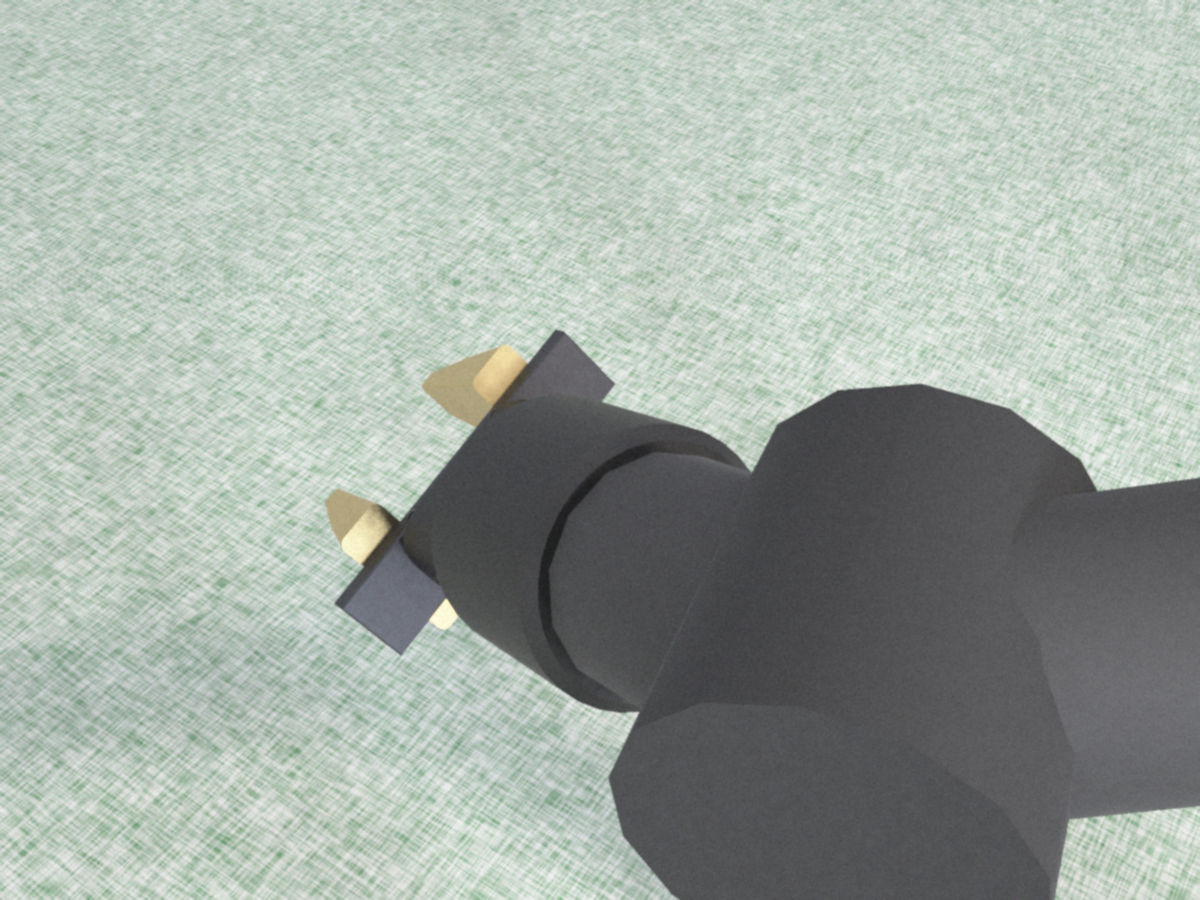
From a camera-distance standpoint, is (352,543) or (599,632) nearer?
(599,632)

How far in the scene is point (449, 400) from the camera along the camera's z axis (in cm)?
41.2

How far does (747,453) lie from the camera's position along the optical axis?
37.55 inches

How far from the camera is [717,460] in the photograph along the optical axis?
0.300 m

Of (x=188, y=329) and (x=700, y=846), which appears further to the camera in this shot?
(x=188, y=329)

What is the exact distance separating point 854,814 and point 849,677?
0.072ft

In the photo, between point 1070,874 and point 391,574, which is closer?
point 391,574

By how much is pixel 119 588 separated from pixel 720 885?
2.270 ft

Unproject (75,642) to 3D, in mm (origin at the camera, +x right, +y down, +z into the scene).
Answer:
(-304, 112, 817)

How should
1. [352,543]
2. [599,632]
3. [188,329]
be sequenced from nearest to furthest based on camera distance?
[599,632]
[352,543]
[188,329]

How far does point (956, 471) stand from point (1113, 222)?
1.037m

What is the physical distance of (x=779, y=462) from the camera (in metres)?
0.245

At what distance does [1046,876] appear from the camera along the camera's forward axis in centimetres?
19.4

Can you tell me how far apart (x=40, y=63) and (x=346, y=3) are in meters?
0.299

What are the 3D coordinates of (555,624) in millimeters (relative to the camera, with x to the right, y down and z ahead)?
(-9, 35, 285)

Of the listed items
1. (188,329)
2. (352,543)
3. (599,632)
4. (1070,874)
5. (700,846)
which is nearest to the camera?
(700,846)

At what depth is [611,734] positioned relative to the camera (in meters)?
0.784

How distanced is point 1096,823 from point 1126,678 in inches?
23.68

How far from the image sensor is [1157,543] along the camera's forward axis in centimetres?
21.4

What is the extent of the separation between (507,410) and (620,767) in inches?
4.92

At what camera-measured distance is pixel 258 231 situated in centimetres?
112.0

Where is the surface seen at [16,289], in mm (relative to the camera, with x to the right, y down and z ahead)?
(-437, -120, 1055)

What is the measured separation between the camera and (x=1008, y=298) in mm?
1092
